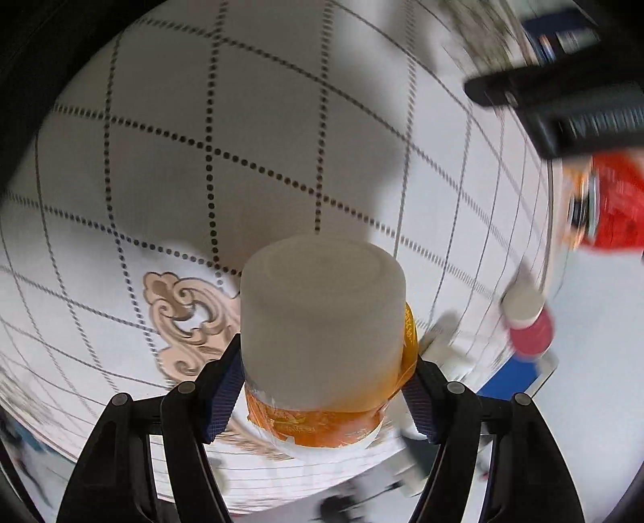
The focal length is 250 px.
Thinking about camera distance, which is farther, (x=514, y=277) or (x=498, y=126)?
(x=514, y=277)

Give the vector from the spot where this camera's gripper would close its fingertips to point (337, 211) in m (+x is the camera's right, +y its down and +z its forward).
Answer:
(0.009, -0.072, 0.009)

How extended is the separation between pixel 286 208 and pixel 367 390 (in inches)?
3.80

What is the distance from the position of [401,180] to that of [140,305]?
0.179 m

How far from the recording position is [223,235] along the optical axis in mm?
122

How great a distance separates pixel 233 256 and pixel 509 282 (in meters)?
0.325

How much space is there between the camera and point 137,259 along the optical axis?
0.358ft

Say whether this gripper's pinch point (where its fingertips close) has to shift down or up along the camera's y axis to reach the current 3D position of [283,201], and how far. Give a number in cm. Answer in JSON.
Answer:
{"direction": "up", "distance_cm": 7.4}

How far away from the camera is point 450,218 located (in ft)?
0.556

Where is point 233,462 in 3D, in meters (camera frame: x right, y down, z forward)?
(-0.113, 0.247, 0.238)

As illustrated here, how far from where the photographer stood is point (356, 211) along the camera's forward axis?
0.465ft

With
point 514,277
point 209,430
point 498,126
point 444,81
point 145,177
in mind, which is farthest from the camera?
point 514,277

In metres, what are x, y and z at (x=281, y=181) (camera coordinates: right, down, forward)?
(-0.020, -0.047, 0.120)

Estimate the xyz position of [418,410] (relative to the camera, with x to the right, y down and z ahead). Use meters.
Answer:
(0.037, 0.051, 0.077)

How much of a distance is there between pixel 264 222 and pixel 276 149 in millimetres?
39

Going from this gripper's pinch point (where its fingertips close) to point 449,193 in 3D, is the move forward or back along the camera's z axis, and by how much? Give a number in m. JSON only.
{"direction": "forward", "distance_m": 0.030}

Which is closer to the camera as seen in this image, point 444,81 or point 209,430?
point 209,430

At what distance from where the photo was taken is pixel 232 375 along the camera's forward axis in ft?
0.288

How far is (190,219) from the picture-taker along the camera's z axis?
112 mm

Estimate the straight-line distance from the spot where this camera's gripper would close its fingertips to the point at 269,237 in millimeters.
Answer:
63

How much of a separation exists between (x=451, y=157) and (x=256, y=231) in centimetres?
14.4

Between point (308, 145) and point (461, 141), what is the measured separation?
0.118 m

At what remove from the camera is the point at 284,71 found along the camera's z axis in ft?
0.302

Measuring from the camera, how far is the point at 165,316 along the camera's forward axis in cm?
12.9

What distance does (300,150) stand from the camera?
0.115m

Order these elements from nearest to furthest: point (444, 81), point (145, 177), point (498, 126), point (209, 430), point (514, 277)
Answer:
point (209, 430)
point (145, 177)
point (444, 81)
point (498, 126)
point (514, 277)

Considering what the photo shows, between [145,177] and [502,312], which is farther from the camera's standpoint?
[502,312]
